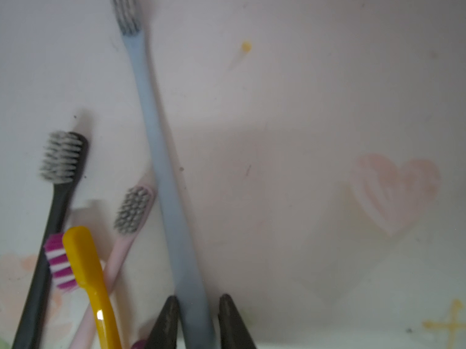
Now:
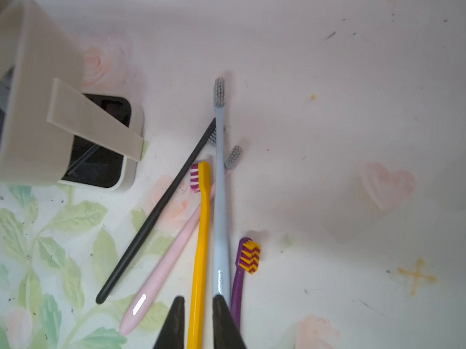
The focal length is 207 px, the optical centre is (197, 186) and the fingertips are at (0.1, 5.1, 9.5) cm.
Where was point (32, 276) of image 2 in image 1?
out of view
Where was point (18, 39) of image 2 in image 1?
out of view
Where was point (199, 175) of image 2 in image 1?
[70, 258]
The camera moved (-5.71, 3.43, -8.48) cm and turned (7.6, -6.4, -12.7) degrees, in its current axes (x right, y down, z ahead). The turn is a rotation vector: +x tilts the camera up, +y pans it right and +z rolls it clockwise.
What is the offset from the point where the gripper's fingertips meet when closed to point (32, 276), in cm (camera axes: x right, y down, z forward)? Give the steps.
In image 1: out of view, so can't triangulate
Estimated depth: about 20.7 cm
Right of the camera: about -16.5 cm
Down from the camera: about 8.4 cm
From the fingertips = (right, down, depth) - fingertips = (-16.5, 8.4, 20.7) - (0.1, 5.1, 9.5) = (-16.6, 3.3, 11.2) cm
Between the fingers? no
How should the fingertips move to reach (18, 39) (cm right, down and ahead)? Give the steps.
In image 1: out of view, so can't triangulate
Estimated depth: about 9.2 cm
Right of the camera: about -8.0 cm
Down from the camera: about -6.1 cm
From the fingertips = (right, down, depth) - fingertips = (-8.0, -6.1, 9.2) - (0.1, 5.1, 9.5) = (-8.1, -11.2, -0.3) cm
Between the fingers? no
